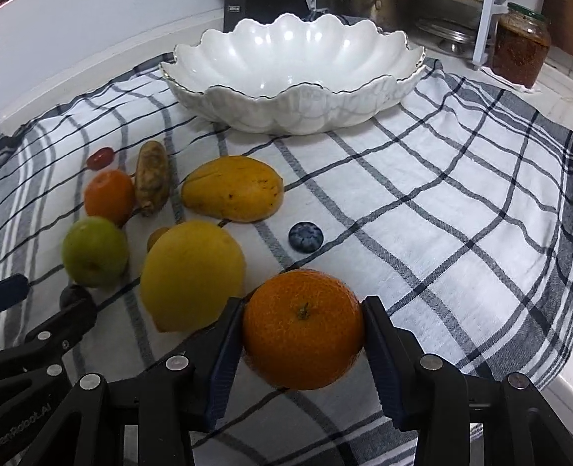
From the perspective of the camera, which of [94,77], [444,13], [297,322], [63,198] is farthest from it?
[444,13]

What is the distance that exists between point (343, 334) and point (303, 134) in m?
0.204

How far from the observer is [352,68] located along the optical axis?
0.356 metres

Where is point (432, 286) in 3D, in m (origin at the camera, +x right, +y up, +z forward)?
(0.094, -0.035, 0.181)

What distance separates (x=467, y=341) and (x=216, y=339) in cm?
15.9

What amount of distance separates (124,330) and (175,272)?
0.239 feet

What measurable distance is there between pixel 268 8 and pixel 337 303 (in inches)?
22.29

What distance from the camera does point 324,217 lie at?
21.6 cm

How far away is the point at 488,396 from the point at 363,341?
0.050 metres

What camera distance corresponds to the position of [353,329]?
3.87 inches

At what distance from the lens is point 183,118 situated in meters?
0.322

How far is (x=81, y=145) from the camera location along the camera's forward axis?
0.315m

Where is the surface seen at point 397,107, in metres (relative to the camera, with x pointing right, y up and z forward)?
(0.124, 0.142, 0.312)

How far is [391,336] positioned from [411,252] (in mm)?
121

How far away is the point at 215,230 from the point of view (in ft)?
0.521

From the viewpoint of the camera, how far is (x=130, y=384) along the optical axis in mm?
70

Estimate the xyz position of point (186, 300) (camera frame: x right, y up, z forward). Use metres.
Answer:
(-0.048, -0.032, 0.140)

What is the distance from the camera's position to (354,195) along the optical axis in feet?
0.748

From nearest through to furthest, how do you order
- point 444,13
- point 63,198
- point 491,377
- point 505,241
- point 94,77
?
point 491,377 → point 505,241 → point 63,198 → point 94,77 → point 444,13

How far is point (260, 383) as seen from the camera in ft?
0.514

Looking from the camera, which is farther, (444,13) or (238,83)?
(444,13)

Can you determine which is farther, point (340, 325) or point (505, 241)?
point (505, 241)

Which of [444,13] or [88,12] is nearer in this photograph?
[88,12]
